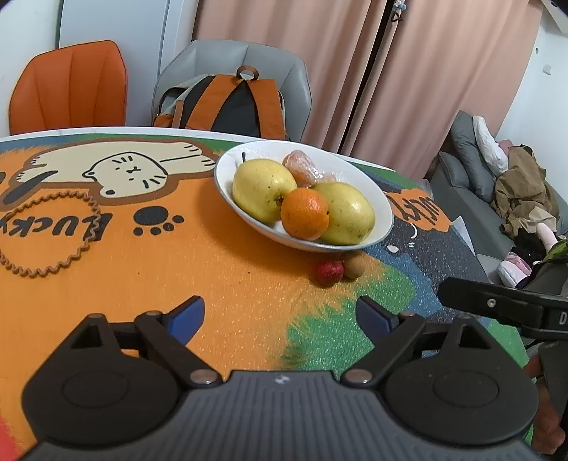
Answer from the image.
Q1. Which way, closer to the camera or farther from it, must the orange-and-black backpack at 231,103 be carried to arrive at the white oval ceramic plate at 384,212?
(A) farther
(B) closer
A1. B

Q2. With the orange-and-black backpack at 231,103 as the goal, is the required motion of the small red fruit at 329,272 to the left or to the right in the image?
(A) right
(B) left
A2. B

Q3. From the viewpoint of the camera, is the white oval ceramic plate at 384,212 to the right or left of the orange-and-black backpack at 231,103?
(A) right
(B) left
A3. A

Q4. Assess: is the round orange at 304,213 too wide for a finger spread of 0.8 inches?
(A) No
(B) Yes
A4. B

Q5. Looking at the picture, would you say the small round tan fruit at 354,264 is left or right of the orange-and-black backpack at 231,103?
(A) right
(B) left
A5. A

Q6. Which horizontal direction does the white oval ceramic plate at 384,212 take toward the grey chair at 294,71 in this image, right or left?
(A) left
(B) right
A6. A

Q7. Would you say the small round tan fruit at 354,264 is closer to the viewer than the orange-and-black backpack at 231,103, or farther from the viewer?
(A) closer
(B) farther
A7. A

